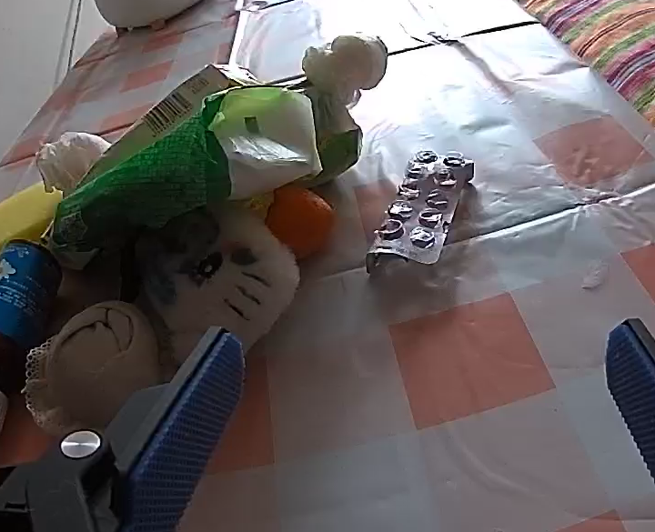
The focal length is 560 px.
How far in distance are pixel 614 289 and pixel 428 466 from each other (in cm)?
11.4

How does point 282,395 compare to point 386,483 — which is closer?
point 386,483

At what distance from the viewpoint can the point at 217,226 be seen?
247 millimetres

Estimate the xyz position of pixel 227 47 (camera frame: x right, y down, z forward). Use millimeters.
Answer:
(-115, -232, 571)

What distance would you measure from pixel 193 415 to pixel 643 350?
0.286 ft

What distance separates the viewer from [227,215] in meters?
0.250

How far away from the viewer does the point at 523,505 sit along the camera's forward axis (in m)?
0.173

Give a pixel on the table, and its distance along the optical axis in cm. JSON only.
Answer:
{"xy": [334, 471], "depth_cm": 20.3}

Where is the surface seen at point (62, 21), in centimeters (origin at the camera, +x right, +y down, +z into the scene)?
(-59.1, -48.8, 101.9)

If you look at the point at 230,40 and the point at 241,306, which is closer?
the point at 241,306

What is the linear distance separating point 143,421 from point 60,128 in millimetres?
519

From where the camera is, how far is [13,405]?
264 mm

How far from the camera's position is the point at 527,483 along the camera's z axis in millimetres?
178

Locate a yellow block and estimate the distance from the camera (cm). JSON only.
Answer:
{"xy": [7, 222], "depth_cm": 34.9}

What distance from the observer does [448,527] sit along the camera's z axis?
0.575 ft

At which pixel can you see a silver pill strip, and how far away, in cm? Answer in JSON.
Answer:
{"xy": [421, 222], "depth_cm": 26.6}

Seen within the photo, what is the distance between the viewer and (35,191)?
0.367 m

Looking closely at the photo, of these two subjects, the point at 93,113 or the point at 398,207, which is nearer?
the point at 398,207

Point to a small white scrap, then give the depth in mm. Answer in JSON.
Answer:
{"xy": [592, 276], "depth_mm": 234}

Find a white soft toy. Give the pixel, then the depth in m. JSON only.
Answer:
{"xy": [233, 283], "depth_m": 0.233}

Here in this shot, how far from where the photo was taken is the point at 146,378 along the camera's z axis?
0.754 feet

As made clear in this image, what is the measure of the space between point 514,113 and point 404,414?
0.740 feet

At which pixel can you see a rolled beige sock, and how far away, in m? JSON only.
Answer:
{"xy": [98, 353], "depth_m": 0.224}
